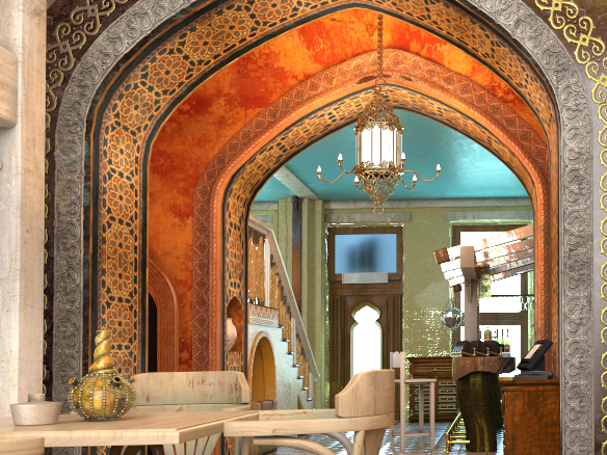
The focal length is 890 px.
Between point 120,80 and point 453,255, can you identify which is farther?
point 453,255

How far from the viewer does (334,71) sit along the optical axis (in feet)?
34.0

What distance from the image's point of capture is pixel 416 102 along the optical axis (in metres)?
10.8

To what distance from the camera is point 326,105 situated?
34.7ft

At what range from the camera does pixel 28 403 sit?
11.0 feet

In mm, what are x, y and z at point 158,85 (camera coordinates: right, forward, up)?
(-1178, 8060, 1154)

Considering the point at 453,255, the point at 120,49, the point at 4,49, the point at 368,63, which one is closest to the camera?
the point at 4,49

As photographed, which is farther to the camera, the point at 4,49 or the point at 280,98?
the point at 280,98

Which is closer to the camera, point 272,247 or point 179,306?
point 179,306

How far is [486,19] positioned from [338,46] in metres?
3.55

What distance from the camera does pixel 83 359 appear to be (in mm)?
7195

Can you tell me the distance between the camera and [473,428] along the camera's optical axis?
11080 millimetres

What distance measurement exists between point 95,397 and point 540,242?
280 inches

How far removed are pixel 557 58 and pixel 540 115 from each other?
3.24ft

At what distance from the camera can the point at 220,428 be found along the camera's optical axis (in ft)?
10.9

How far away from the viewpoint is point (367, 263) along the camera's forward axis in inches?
714

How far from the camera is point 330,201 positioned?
18235 mm

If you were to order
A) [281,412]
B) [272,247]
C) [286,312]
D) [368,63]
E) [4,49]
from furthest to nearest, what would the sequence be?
[286,312] > [272,247] > [368,63] > [4,49] > [281,412]

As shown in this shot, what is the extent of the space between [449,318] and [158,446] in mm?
11482

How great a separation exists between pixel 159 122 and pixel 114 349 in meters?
2.10

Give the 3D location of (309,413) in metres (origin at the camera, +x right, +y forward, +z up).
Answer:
(0.03, 3.75, -0.78)

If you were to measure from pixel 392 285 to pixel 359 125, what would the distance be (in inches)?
359

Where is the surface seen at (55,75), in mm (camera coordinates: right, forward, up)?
(-1842, 7557, 1123)
